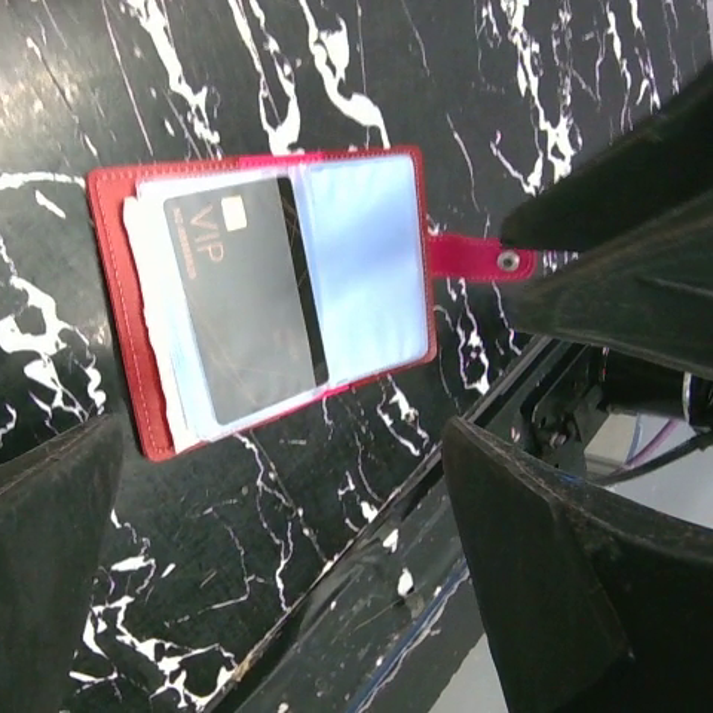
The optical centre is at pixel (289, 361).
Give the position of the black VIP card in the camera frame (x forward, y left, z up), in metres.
(0.215, 0.020, 0.046)
